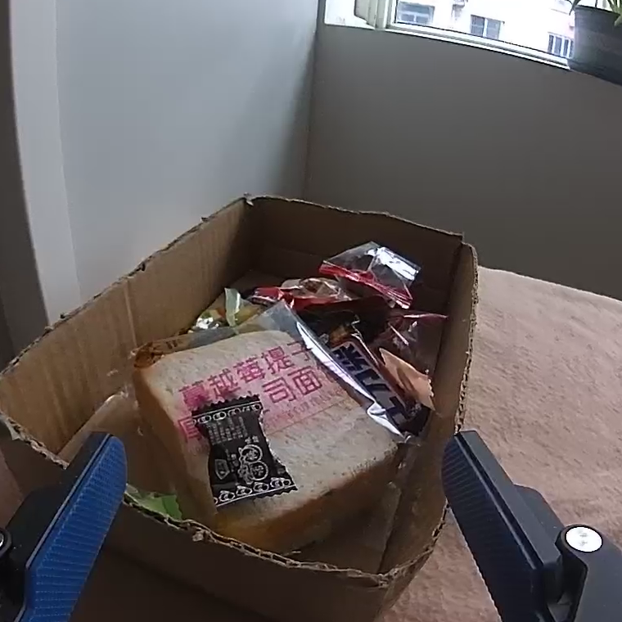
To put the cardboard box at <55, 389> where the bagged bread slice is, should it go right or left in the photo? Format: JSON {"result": "right"}
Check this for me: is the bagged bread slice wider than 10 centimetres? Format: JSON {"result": false}
